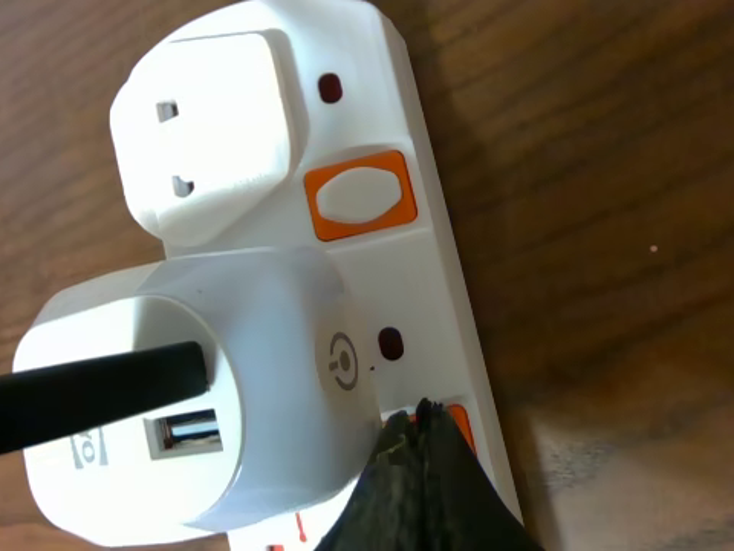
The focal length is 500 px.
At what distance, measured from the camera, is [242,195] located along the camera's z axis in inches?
4.33

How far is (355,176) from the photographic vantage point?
0.104 m

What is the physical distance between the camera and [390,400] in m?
0.101

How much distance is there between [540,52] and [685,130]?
0.117 feet

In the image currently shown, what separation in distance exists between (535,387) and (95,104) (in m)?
0.159

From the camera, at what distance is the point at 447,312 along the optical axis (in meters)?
0.102

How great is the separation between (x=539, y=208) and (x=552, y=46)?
0.036 m

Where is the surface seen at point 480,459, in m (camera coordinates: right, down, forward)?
(0.023, 0.038, 0.100)

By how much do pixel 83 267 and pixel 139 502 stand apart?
112 mm

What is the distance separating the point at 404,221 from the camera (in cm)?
10.3

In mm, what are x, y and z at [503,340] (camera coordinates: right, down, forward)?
(32, 15, 115)

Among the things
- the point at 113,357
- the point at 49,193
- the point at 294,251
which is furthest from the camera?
the point at 49,193

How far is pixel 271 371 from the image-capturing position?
2.94 inches

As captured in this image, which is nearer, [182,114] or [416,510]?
[416,510]

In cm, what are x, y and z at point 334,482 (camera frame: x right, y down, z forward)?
(-0.5, 3.3, 7.9)

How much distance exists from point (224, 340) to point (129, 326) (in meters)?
0.019

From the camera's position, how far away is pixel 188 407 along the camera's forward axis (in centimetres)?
7.9

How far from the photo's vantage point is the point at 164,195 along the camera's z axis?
11.7 cm

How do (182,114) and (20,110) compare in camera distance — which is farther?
(20,110)

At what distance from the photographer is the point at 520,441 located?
0.376 feet

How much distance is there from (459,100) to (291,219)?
0.050 metres

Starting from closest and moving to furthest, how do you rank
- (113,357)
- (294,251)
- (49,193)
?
(113,357)
(294,251)
(49,193)

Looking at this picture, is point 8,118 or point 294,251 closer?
point 294,251
